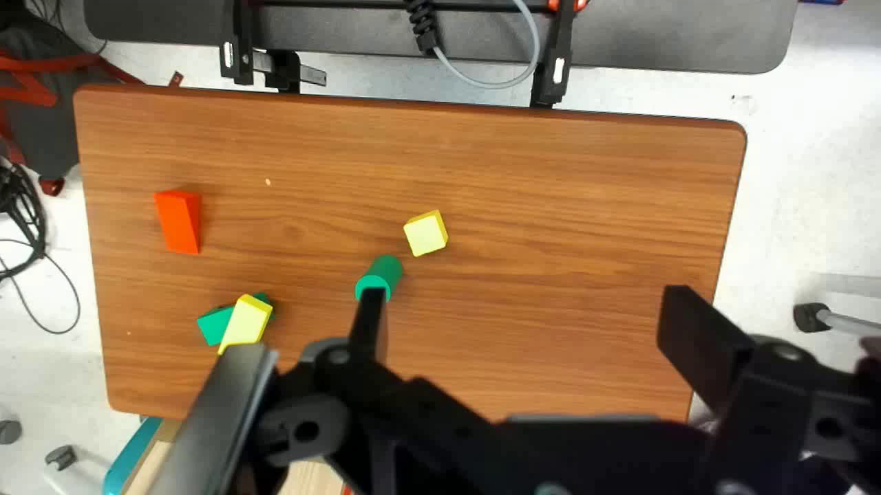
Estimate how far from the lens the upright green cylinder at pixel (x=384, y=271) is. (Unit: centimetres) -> 42.6 cm
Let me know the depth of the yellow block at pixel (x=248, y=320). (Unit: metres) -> 0.459 m
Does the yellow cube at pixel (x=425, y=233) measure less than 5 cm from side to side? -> yes
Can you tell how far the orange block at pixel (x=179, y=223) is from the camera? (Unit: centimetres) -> 46.5 cm
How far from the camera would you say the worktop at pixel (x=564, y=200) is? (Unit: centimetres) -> 43.4 cm
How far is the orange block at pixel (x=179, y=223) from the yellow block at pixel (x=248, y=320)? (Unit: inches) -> 4.4 in
